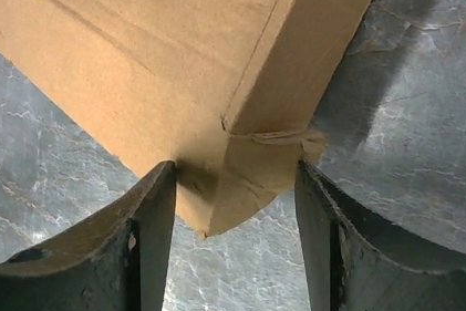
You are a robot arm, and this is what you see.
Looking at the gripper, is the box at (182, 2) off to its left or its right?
left

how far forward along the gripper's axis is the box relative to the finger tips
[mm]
34 millimetres

